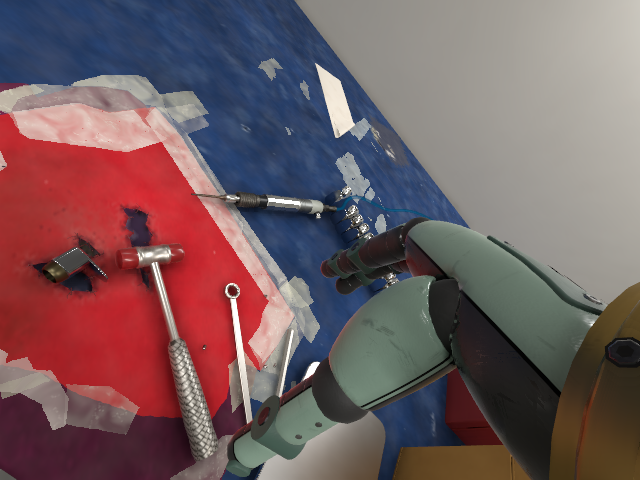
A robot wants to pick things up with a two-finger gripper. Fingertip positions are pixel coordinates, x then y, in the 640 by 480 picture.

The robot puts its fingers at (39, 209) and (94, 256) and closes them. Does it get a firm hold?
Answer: No

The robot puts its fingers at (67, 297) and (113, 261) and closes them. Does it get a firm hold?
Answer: No

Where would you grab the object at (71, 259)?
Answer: [[37, 287], [94, 255]]

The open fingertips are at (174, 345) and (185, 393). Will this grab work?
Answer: No

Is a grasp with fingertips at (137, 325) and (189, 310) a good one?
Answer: Yes

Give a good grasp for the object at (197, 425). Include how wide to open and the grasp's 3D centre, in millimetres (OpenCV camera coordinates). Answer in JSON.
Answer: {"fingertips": [[153, 351], [191, 339]], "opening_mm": 40, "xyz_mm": [-155, 112, 330]}

